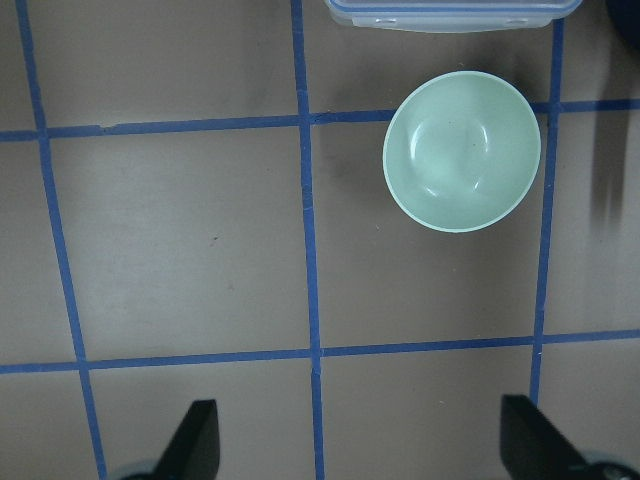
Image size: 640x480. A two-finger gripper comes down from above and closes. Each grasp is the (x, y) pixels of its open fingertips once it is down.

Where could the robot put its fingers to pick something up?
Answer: [[434, 236], [448, 168]]

